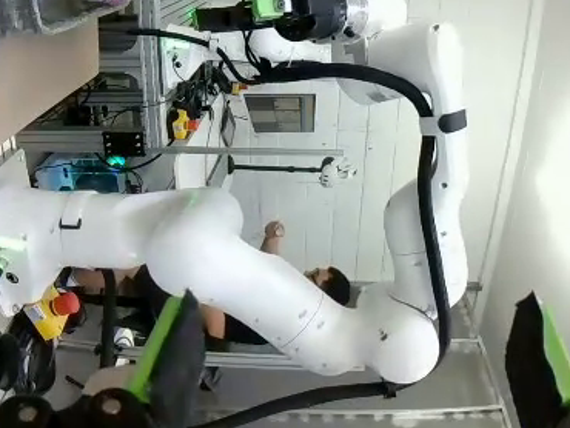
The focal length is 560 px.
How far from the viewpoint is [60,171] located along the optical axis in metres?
1.849

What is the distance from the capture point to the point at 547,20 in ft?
9.338

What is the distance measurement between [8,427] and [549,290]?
314.4 cm

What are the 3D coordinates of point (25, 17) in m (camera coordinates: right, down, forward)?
(-0.280, -0.205, 0.530)

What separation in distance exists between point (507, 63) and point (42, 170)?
262.0cm

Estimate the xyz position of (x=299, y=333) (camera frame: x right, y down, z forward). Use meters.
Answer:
(0.018, 0.156, 0.717)

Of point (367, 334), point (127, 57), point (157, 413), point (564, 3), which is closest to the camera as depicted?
point (157, 413)

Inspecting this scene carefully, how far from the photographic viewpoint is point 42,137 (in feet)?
5.819

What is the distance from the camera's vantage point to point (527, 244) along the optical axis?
10.258 ft

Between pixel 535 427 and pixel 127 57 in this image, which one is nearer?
pixel 535 427

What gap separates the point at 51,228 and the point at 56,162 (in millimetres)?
1211

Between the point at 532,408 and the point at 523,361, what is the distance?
0.049 ft

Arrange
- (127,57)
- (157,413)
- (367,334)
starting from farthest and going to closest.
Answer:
(127,57)
(367,334)
(157,413)

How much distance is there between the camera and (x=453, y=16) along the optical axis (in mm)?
2987

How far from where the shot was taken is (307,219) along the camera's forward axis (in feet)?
11.447

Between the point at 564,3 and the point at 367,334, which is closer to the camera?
the point at 367,334

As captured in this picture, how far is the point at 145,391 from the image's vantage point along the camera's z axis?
4.14 inches

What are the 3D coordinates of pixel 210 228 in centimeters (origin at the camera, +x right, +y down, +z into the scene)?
(-9.5, 1.9, 71.1)

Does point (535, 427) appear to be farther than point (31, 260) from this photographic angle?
No

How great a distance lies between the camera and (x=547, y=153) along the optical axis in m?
2.891

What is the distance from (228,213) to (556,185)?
101.20 inches

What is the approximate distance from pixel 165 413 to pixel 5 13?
1.816 ft

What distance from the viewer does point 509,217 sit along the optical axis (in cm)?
341.5
